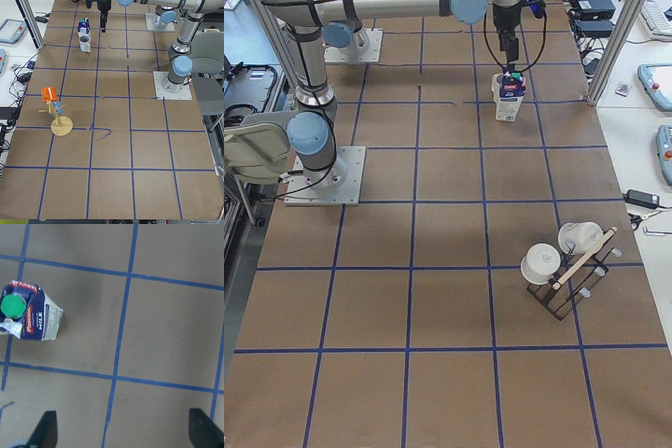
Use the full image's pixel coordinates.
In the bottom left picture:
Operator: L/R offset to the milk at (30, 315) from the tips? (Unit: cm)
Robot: left 12.3 centimetres
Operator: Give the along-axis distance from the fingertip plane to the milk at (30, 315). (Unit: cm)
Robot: 16.8 centimetres
